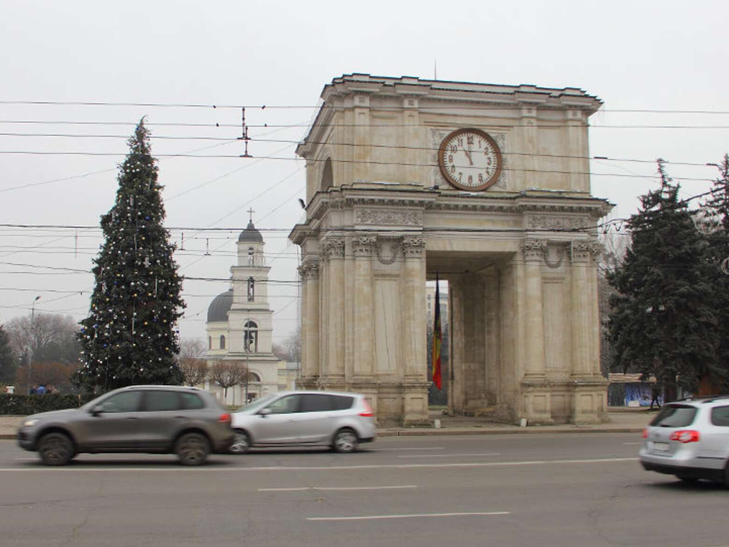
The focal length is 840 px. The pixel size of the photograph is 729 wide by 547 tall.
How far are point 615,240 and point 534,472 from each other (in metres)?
63.7

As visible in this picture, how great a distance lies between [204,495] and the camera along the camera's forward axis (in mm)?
12376

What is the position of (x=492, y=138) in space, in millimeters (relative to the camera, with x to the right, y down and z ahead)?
(5278, -5570, 34717)

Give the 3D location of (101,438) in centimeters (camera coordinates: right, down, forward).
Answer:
(-506, 317, 1616)

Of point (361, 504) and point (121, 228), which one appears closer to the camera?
point (361, 504)

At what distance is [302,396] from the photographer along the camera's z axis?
20.7 meters

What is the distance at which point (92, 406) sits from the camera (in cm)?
1635

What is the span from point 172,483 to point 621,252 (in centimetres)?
6821

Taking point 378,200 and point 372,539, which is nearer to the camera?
point 372,539

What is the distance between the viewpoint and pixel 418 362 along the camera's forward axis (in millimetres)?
32812

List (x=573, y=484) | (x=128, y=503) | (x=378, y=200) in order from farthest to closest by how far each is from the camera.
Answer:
(x=378, y=200) > (x=573, y=484) > (x=128, y=503)

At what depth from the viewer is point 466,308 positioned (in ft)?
137

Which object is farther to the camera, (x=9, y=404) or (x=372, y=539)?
(x=9, y=404)

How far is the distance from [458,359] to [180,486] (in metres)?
29.7

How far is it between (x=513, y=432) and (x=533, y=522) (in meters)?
20.9

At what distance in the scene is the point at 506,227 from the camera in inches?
1345

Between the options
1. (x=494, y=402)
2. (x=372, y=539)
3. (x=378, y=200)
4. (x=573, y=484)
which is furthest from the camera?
(x=494, y=402)

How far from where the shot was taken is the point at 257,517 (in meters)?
10.6

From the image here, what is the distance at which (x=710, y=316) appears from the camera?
4287cm

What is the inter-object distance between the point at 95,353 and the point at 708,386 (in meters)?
31.8

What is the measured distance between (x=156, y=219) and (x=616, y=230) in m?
21.6

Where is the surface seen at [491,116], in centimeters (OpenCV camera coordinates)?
(524, -649, 3475)

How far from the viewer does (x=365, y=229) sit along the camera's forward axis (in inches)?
1277
